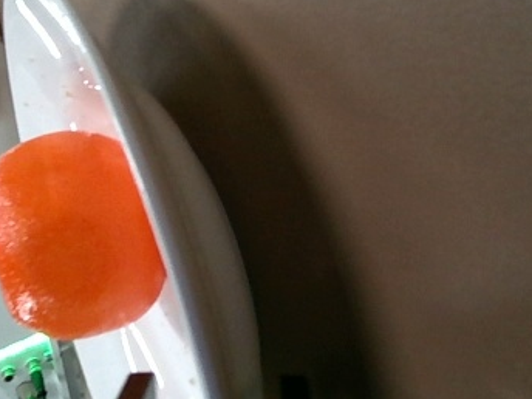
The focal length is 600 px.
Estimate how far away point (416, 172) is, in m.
0.096
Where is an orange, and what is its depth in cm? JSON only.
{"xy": [76, 263], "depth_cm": 18.6}
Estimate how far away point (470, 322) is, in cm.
9.3
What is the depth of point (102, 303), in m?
0.195
